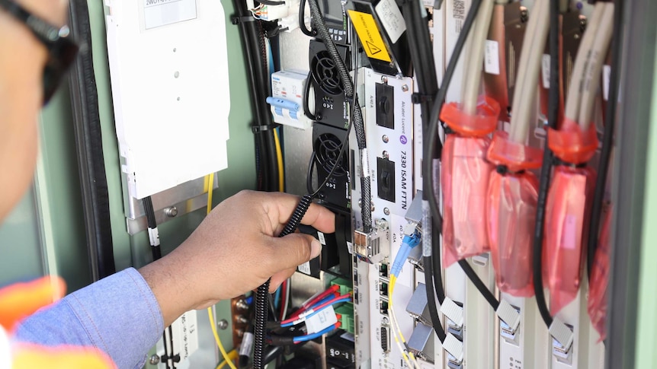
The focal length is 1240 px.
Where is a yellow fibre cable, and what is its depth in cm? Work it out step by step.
Location: (280, 162)
Endpoints: (275, 129), (283, 191)
Span in pixels = √((283 - 275)² + (191 - 129)²) = 63 px
Actual span ≈ 7.3 cm
Distance = focal length × actual span / span in pixels = 1240 × 7.3 / 63 = 143.7 cm
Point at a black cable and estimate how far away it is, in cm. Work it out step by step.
Location: (433, 299)
Endpoints: (426, 256), (440, 341)
Span in pixels = √((440 - 426)² + (341 - 256)²) = 86 px
Actual span ≈ 8.7 cm
Distance = focal length × actual span / span in pixels = 1240 × 8.7 / 86 = 125.4 cm
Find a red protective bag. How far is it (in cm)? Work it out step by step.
Location: (568, 212)
Endpoints: (554, 314), (575, 124)
Span in pixels = √((575 - 554)² + (314 - 124)²) = 191 px
Actual span ≈ 17.0 cm
Distance = focal length × actual span / span in pixels = 1240 × 17.0 / 191 = 110.4 cm
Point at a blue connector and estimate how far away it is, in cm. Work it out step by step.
Location: (406, 247)
Endpoints: (393, 275), (416, 224)
Span in pixels = √((416 - 393)² + (275 - 224)²) = 56 px
Actual span ≈ 5.7 cm
Distance = focal length × actual span / span in pixels = 1240 × 5.7 / 56 = 126.2 cm
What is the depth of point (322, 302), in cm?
143.7
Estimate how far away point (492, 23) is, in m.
1.134
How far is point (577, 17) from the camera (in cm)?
109.6
